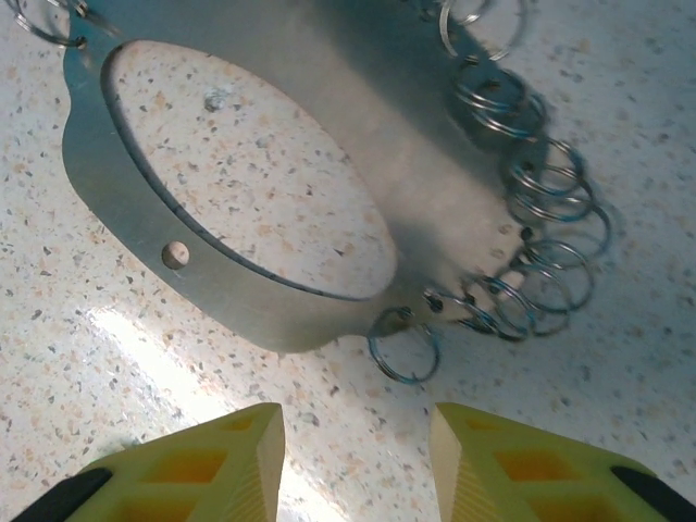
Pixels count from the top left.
Seen from the camera, the surface at (667, 113) lies at a depth of 12.6 cm.
Of the surface at (465, 492) and the surface at (334, 338), the more remote from the camera is the surface at (334, 338).
The surface at (486, 89) appears at a camera distance of 12.7 cm.
The surface at (645, 261) is at a depth of 12.7 cm.
